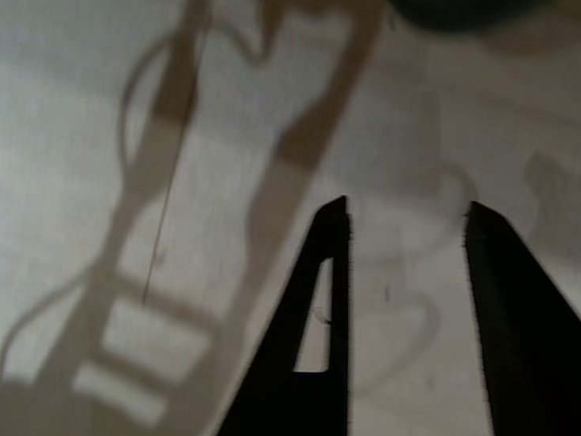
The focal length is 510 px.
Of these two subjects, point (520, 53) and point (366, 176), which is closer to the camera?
point (520, 53)

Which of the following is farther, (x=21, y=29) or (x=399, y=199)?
(x=21, y=29)

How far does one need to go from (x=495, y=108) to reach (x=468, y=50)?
35 millimetres

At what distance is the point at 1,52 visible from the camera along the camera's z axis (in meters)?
0.37

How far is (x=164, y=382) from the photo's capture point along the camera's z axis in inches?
14.74

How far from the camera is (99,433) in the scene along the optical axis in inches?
15.72

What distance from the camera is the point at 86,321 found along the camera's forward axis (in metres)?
0.39

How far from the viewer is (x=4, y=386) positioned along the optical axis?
0.42 metres

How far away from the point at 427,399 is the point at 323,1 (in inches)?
9.82

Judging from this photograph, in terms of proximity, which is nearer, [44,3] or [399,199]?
[399,199]

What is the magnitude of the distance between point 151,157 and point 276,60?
10.4cm

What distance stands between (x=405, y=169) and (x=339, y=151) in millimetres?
41

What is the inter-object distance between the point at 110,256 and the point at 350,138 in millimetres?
185

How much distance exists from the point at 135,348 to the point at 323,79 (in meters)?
0.23

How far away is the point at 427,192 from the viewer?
29.4 centimetres

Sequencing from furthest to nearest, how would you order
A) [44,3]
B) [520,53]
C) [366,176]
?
[44,3], [366,176], [520,53]

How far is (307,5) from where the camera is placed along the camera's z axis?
299 millimetres

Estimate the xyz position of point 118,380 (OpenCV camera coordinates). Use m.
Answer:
(-0.122, 0.117, 0.386)

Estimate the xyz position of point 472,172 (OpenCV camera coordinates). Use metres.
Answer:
(0.104, -0.026, 0.284)

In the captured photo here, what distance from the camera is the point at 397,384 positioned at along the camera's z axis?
0.32 meters

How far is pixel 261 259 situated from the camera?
0.34 meters

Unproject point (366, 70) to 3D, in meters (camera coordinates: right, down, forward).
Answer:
(0.044, -0.085, 0.294)

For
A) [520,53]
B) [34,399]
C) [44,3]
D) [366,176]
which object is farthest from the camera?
[34,399]
